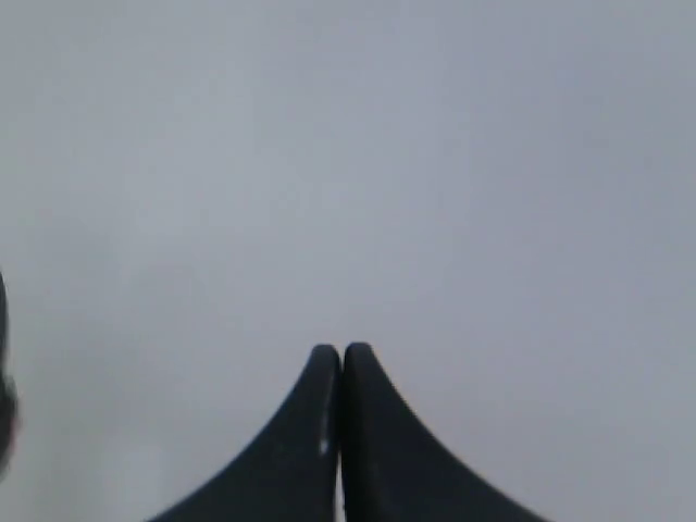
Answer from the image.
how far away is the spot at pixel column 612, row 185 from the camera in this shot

Somewhere near 14.7 inches.

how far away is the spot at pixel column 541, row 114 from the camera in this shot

Somewhere near 15.0 inches.

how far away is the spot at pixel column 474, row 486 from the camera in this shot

Somewhere near 2.7 inches.

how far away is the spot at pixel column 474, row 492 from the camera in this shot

Somewhere near 2.6 inches.

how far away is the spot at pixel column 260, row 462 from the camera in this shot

Somewhere near 2.8 inches.

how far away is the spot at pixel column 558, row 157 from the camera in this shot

Somewhere near 14.8 inches.

